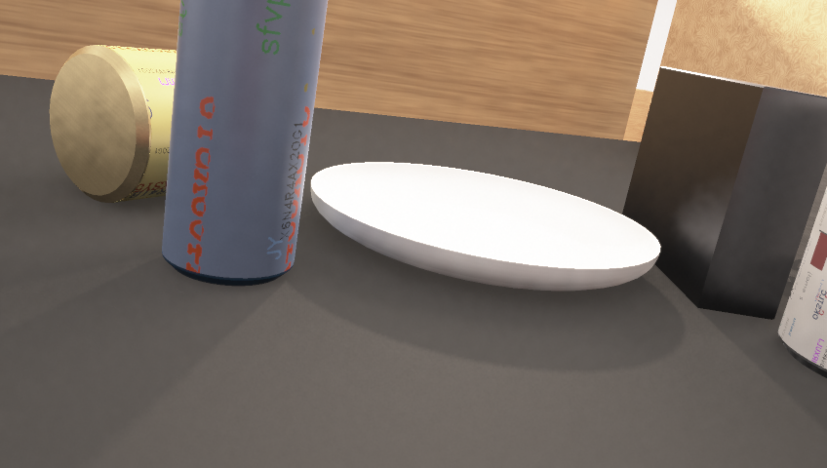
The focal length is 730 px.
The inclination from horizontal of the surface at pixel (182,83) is 90°.
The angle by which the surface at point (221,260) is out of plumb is 0°.
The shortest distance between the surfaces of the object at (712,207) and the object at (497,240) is 1.3 cm.
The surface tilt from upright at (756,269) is 0°.
